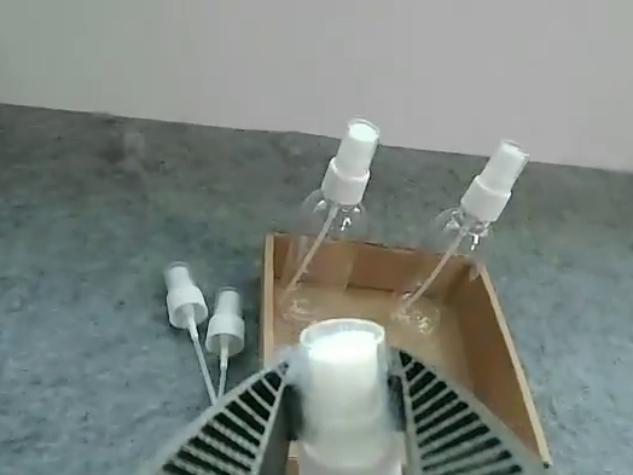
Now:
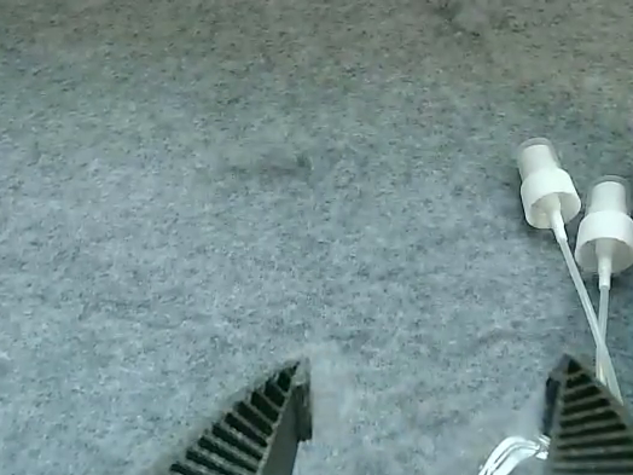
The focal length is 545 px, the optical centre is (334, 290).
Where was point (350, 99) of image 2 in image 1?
[21, 233]
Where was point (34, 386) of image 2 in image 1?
out of view
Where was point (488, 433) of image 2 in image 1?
out of view
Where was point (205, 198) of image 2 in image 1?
out of view
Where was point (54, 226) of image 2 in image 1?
out of view
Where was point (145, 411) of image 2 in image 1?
out of view
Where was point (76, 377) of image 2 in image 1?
out of view
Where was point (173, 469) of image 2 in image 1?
on the gripper
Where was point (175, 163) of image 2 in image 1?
out of view
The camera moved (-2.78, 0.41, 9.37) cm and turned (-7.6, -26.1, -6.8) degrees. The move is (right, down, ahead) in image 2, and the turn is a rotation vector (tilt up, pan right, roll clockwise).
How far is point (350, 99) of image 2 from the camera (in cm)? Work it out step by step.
Match in image 1: (21, 233)
Lens distortion: small
With the camera's turn undone = (21, 233) rotated by (7.6, 26.1, 6.8) degrees = (306, 151)
Parallax in y = 151 - 99 = 52 px
Pixels from centre = 151 - 290 = -139 px
Depth = (focal length * move down - pixels from centre * move ahead) / parallax = (545 * 0.41 - (-139) * 9.37) / 52 = (223.45 - (-1302.43)) / 52 = 1525.88 / 52 = 29.3 cm
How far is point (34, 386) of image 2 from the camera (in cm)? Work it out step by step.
Match in image 1: out of view, so can't triangulate
Depth ~ 21.6 cm
